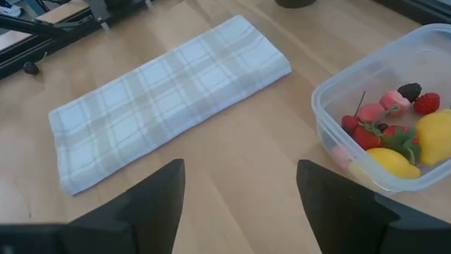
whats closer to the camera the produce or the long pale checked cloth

The produce

